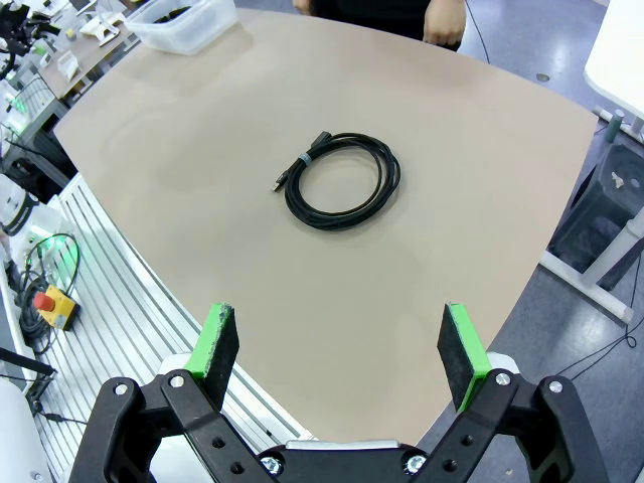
the spot at [337, 283] vs the spot at [126, 65], which is further away
Use a full sentence. Comparing the spot at [126, 65] and the spot at [337, 283], the more distant object is the spot at [126, 65].
need distance the spot at [337, 283] to the spot at [609, 361]
Give it in cm. Use a full sentence. The Euclidean distance from the spot at [337, 283] to the spot at [609, 361] measures 120.2 cm.
Compute the depth of the spot at [435, 382] in camera coordinates. Give it in cm. Use a full sentence. In this image, the depth of the spot at [435, 382] is roughly 34.5 cm.
From this vantage point, how far off is the spot at [280, 395], in cm? Use a full sentence. The camera sees the spot at [280, 395] at a depth of 37.6 cm.
Of the spot at [609, 361] and the spot at [439, 397], which one is farther from the camera? Use a full sentence. Given the spot at [439, 397] and the spot at [609, 361], the farther one from the lens is the spot at [609, 361].
Checking: how far is the spot at [518, 357] from my camera right now, in cm? Use a full sentence. Measured from the camera, the spot at [518, 357] is 108.7 cm away.
